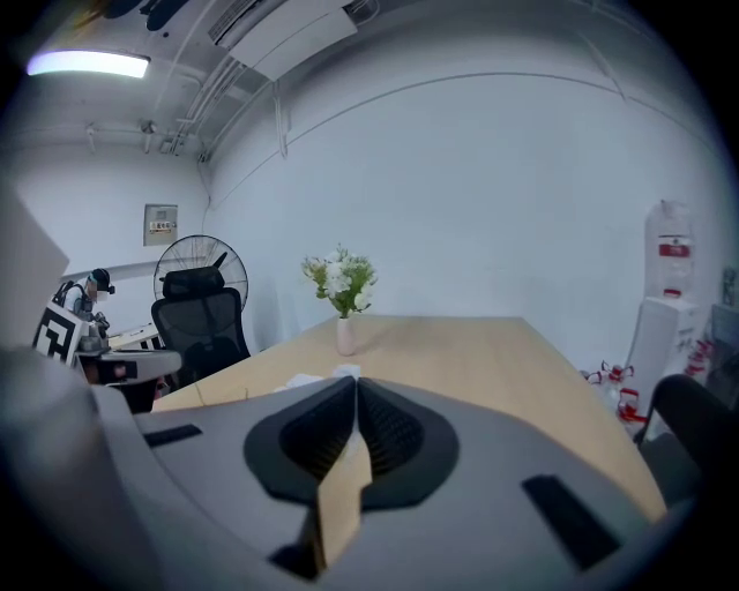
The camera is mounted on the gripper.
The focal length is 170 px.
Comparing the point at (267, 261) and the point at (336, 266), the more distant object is the point at (267, 261).
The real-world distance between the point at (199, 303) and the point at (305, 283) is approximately 0.690 m.
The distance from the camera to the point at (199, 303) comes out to 0.775 m.
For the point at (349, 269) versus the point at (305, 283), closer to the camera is the point at (349, 269).
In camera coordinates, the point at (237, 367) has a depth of 0.473 m.
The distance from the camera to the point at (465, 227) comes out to 0.708 m.
